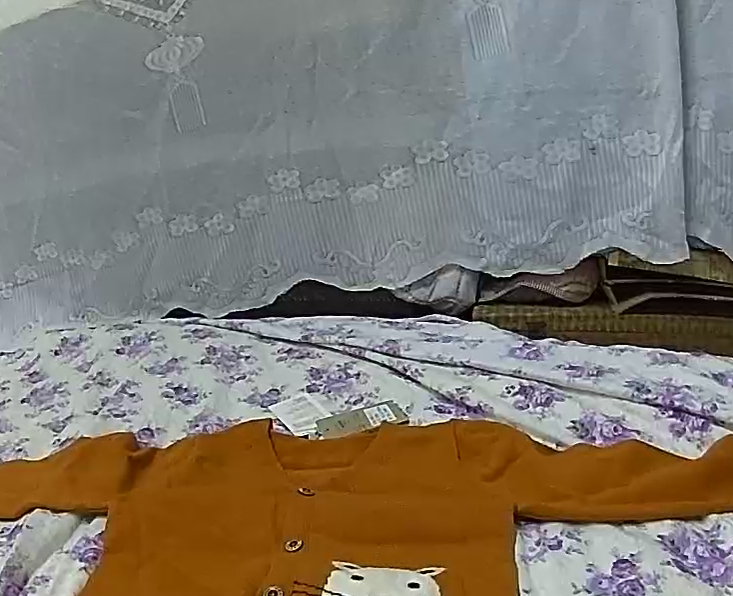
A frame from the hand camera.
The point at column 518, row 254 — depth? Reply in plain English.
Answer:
The depth is 82.2 cm.
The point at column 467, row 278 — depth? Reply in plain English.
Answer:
The depth is 86.7 cm.
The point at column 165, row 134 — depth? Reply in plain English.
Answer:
The depth is 91.1 cm.
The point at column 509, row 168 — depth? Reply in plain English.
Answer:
The depth is 79.7 cm.
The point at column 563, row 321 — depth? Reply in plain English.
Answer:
The depth is 81.6 cm.
